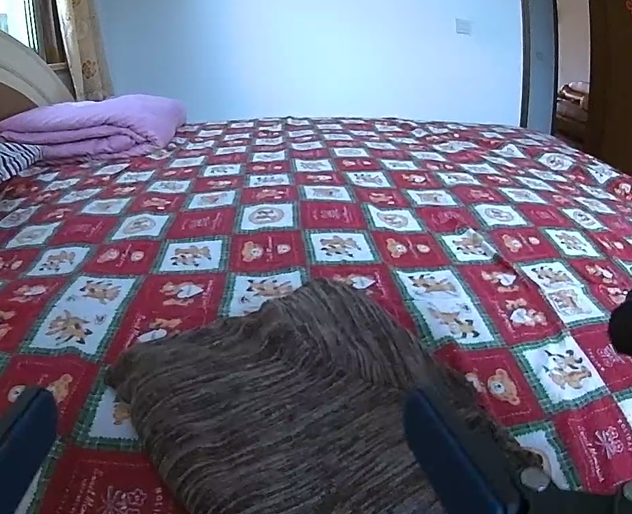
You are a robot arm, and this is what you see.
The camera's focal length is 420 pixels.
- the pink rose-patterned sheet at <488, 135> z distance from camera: no pink rose-patterned sheet visible
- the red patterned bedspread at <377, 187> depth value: 76.6 centimetres
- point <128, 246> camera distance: 53.0 centimetres
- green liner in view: NO
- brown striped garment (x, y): <308, 461>
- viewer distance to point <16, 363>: 29.8 centimetres
